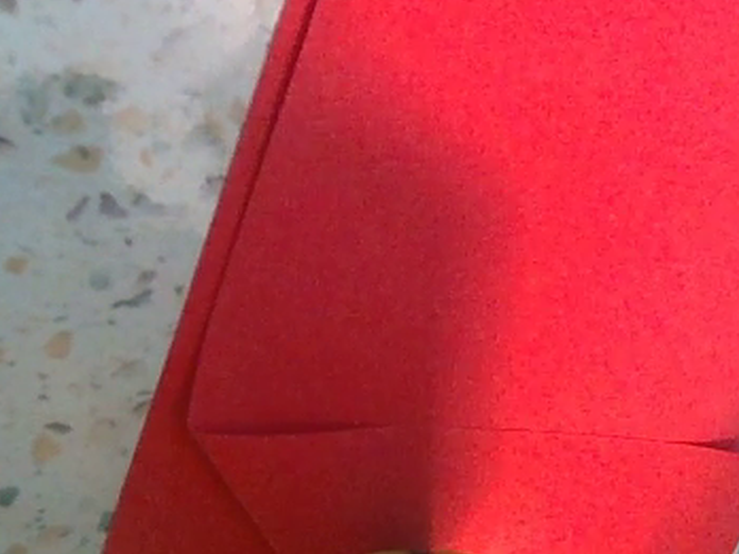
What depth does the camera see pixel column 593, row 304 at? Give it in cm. 9.1 cm
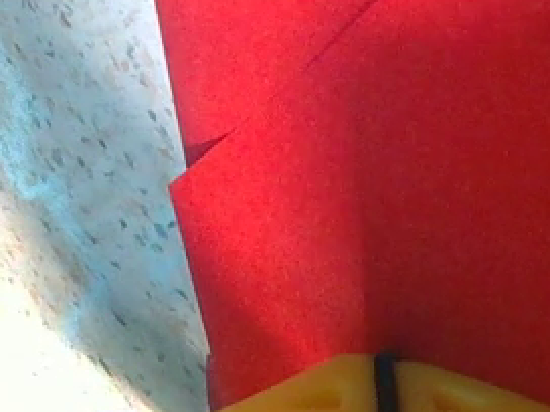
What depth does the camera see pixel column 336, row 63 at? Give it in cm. 7.3 cm
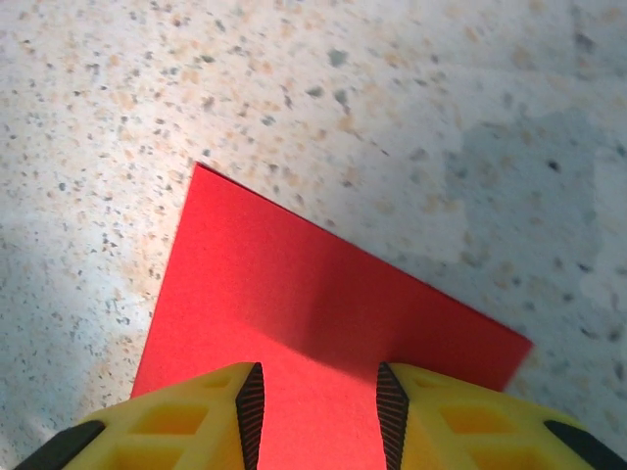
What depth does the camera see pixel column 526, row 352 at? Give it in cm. 8.0 cm
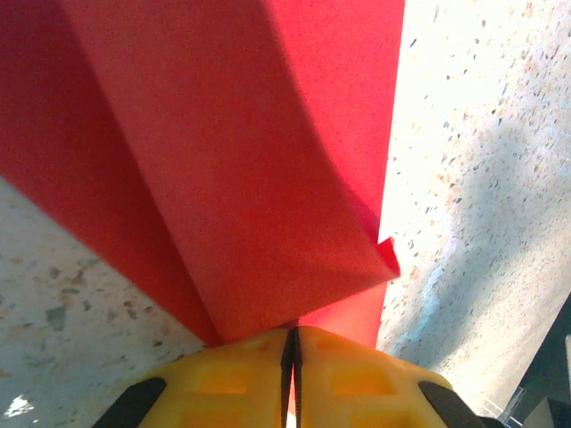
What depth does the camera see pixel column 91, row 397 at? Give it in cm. 6.2 cm
